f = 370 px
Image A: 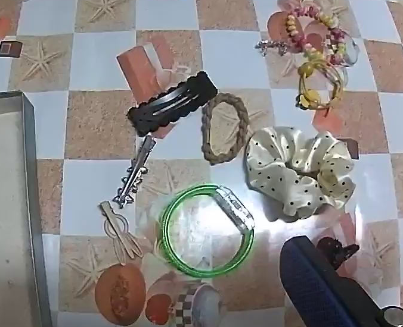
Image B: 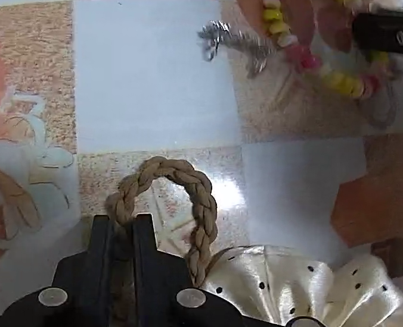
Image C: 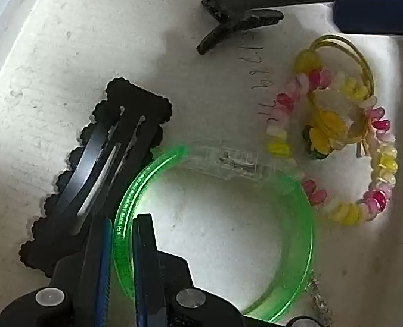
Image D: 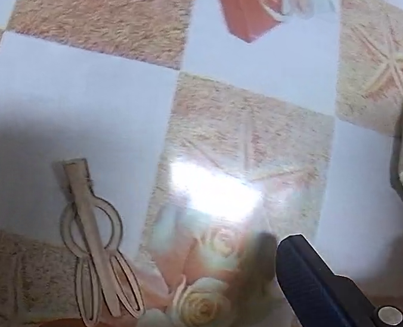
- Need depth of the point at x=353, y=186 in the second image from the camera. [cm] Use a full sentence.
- The scene depth at the point at x=353, y=186 in the second image is 16 cm.
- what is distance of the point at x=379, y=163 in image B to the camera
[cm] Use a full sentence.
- The point at x=379, y=163 in image B lies at roughly 17 cm from the camera.
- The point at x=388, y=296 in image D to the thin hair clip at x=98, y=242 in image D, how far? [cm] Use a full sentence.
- The estimated distance from the thin hair clip at x=98, y=242 in image D to the point at x=388, y=296 in image D is 13 cm.
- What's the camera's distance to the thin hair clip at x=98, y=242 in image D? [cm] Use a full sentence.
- Seen from the camera, the thin hair clip at x=98, y=242 in image D lies at a depth of 11 cm.
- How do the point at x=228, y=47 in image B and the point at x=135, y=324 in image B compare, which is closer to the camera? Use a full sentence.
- Measured from the camera, the closer of the point at x=228, y=47 in image B and the point at x=135, y=324 in image B is the point at x=135, y=324 in image B.
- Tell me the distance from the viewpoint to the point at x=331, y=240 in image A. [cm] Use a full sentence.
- Seen from the camera, the point at x=331, y=240 in image A lies at a depth of 32 cm.
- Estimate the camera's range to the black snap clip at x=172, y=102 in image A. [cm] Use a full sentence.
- The black snap clip at x=172, y=102 in image A sits 33 cm from the camera.
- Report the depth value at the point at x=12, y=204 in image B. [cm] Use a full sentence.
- The camera sees the point at x=12, y=204 in image B at a depth of 12 cm.
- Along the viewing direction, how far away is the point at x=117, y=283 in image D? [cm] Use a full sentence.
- Seen from the camera, the point at x=117, y=283 in image D lies at a depth of 12 cm.
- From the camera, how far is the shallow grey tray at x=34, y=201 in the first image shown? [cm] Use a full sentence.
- By my estimate, the shallow grey tray at x=34, y=201 in the first image shown is 28 cm from the camera.
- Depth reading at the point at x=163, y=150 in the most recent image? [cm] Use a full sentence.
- The distance from the camera to the point at x=163, y=150 in the most recent image comes out to 12 cm.
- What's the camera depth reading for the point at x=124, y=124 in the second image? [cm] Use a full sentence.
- The point at x=124, y=124 in the second image is at a depth of 14 cm.
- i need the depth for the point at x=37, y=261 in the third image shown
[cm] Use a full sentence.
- The distance from the camera to the point at x=37, y=261 in the third image shown comes out to 12 cm.
